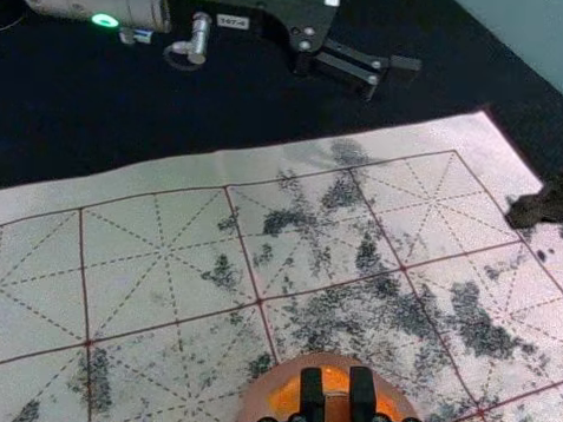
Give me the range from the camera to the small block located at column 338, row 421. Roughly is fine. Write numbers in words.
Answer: Fifteen centimetres.
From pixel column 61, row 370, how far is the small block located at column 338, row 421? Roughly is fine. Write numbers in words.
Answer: Seventeen centimetres.
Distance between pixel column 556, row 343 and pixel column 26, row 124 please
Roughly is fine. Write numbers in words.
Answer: Forty-one centimetres.
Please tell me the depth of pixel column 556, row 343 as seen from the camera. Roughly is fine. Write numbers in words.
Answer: Twenty-seven centimetres.
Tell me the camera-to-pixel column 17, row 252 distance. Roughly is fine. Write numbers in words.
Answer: Thirty centimetres.
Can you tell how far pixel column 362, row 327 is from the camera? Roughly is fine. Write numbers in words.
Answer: Twenty-seven centimetres.
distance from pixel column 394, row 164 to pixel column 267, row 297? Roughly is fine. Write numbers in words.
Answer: Sixteen centimetres.
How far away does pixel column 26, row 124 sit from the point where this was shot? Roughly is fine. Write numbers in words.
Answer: Thirty-eight centimetres.
